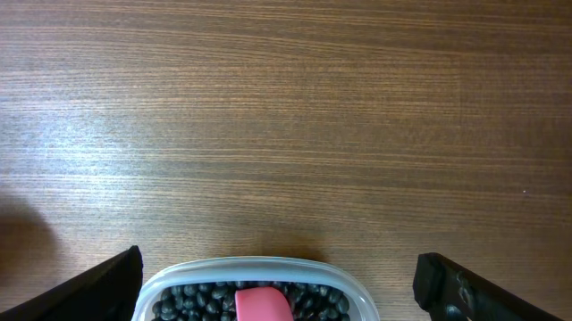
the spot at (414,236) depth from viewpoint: 9.6 in
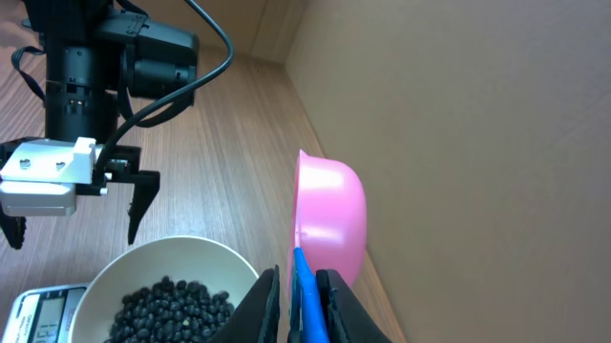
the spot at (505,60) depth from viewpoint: 14.4 in
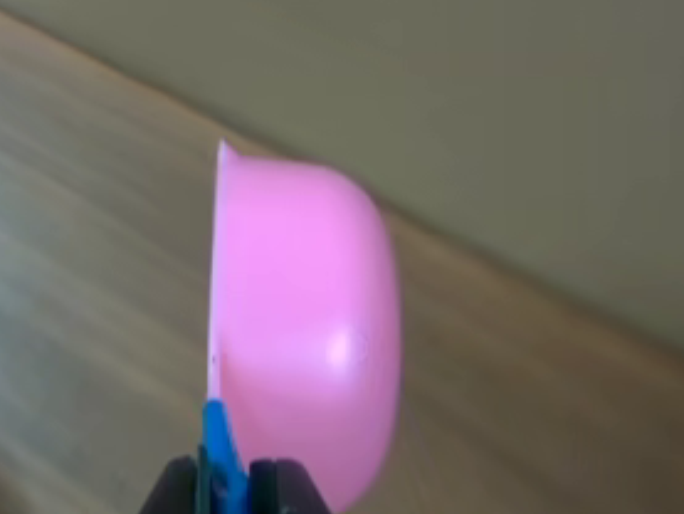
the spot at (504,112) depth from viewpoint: 16.2 in
